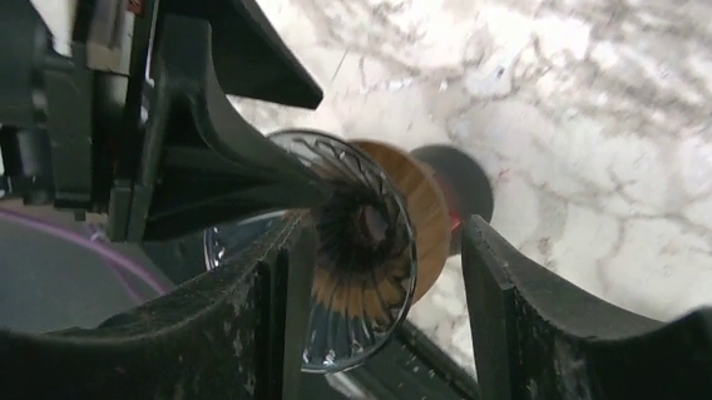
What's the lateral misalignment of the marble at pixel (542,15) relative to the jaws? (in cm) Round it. 11 cm to the right
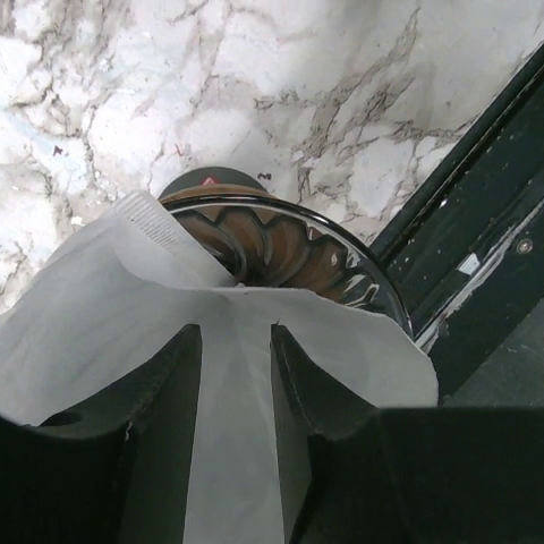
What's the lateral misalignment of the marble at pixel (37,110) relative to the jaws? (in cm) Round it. 13 cm to the left
